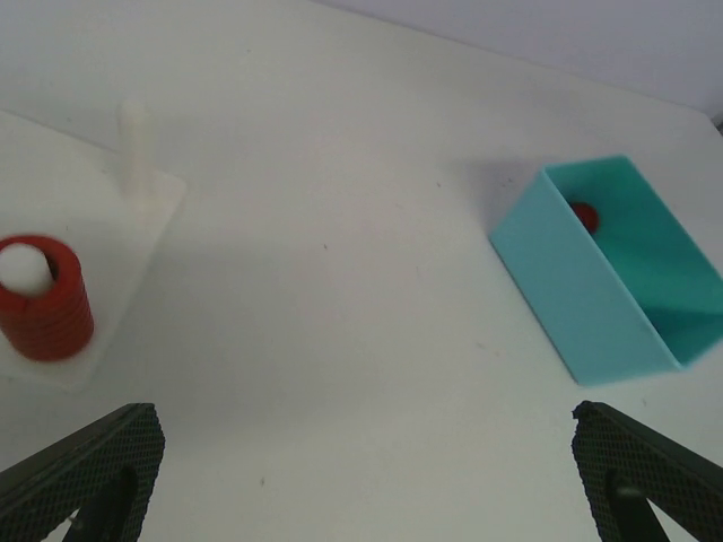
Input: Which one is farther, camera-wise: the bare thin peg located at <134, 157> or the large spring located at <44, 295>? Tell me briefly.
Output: The more distant is the bare thin peg.
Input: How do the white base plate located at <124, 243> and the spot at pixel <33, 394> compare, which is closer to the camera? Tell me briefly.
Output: the spot at pixel <33, 394>
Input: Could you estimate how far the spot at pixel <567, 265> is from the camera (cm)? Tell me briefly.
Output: The spot at pixel <567, 265> sits about 27.9 cm away.
